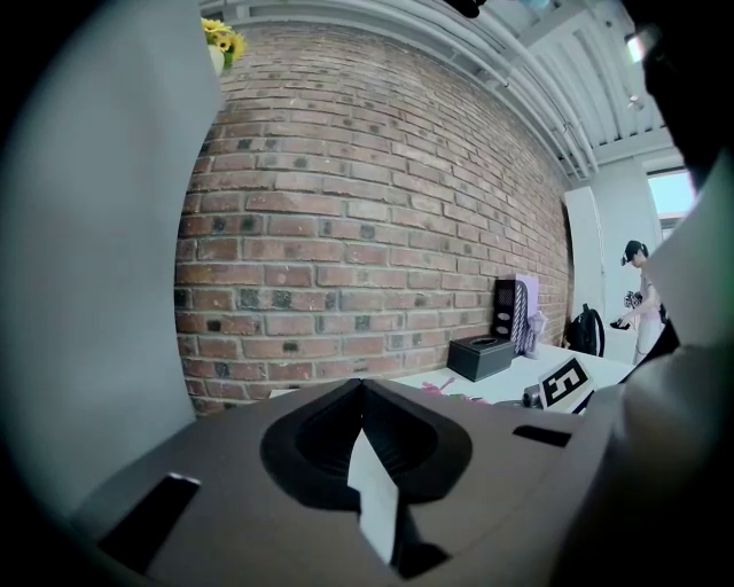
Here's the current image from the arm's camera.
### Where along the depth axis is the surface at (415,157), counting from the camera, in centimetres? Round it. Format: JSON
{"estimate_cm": 47}

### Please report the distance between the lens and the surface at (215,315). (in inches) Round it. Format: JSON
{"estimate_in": 13}

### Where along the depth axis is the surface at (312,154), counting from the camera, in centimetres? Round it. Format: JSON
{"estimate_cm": 38}

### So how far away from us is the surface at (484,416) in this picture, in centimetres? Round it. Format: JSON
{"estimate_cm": 5}

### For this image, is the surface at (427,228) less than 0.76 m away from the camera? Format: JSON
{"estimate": true}

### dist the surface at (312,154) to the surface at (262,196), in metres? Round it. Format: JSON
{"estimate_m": 0.18}

